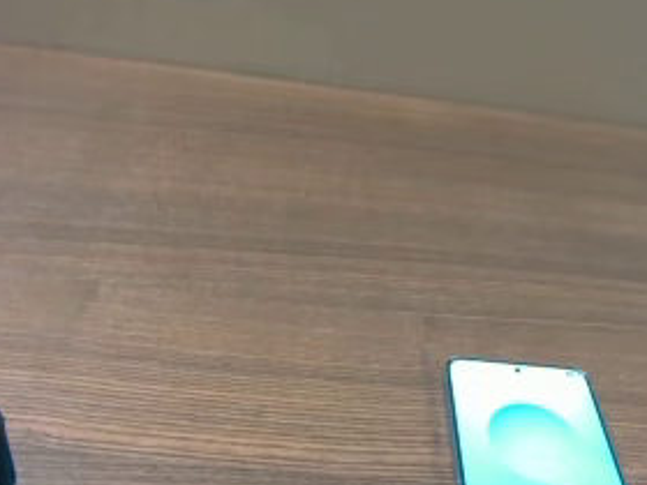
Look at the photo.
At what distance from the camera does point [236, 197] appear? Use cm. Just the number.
46.2
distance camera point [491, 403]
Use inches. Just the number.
13.3
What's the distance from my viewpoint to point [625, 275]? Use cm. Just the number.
44.1
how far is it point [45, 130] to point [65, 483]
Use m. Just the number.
0.279
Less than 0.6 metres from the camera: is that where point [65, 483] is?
Yes.
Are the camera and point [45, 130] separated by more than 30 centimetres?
Yes.
